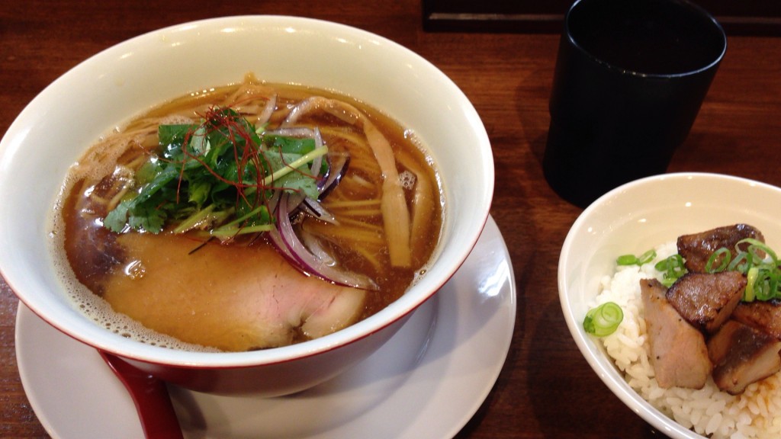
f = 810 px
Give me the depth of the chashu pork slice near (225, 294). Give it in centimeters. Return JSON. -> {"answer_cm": 31}
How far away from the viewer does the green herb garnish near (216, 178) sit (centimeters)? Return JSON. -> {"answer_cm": 32}
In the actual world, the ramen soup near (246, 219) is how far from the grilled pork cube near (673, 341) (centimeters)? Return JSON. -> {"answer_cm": 17}
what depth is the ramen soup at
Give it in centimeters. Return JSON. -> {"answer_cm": 32}
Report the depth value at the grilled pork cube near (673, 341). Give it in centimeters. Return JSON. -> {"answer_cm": 31}
